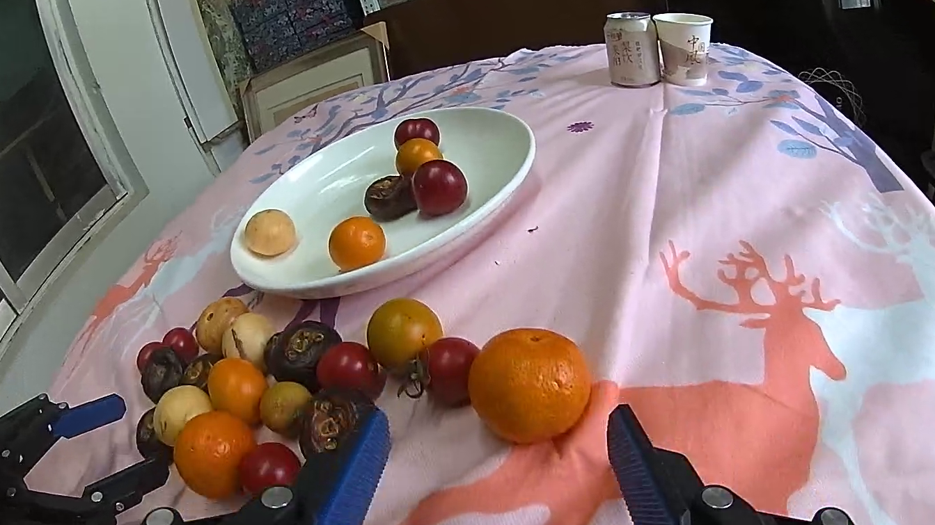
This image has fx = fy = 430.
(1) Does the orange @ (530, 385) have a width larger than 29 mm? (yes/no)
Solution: Yes
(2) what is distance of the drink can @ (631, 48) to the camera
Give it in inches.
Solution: It's roughly 16.4 in from the lens.
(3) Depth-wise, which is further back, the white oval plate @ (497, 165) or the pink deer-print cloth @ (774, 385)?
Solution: The white oval plate, it's more distant.
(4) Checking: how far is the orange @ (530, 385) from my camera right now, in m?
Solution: The orange @ (530, 385) sits about 0.151 m away.
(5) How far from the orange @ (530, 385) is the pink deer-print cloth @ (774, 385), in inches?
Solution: It's about 4.2 in.
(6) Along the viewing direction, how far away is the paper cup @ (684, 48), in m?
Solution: Depth: 0.394 m.
